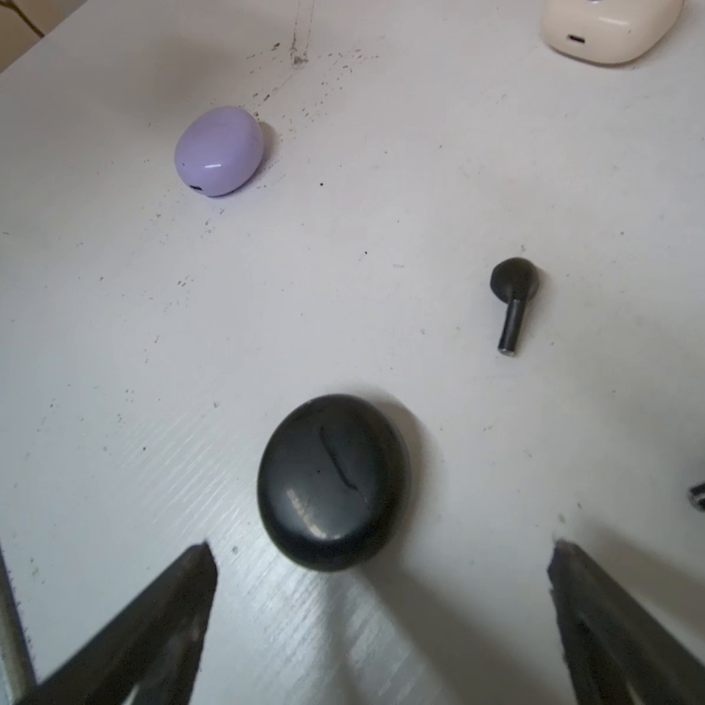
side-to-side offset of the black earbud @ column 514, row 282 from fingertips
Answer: 1.9 inches to the right.
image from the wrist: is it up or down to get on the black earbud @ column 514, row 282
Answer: Up.
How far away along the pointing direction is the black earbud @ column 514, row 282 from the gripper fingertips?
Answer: 2.7 inches.
